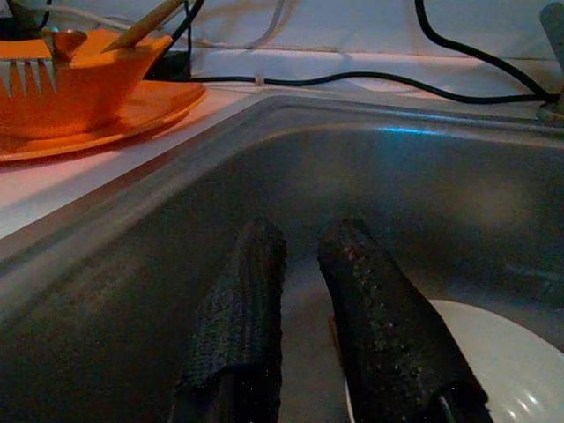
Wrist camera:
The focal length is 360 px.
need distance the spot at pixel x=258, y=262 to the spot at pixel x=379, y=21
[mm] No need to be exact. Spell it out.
Three hundred forty millimetres
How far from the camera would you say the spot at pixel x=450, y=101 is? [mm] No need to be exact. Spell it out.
Three hundred twenty-eight millimetres
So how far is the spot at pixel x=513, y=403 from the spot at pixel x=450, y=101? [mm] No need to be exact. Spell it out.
Two hundred forty-eight millimetres
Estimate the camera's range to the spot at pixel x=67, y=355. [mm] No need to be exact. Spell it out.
One hundred forty-three millimetres
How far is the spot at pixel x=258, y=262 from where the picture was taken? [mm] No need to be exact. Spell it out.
Seventy-five millimetres
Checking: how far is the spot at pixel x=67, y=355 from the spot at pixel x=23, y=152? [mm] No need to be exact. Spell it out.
One hundred forty-seven millimetres
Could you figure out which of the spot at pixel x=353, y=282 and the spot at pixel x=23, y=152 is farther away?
The spot at pixel x=23, y=152
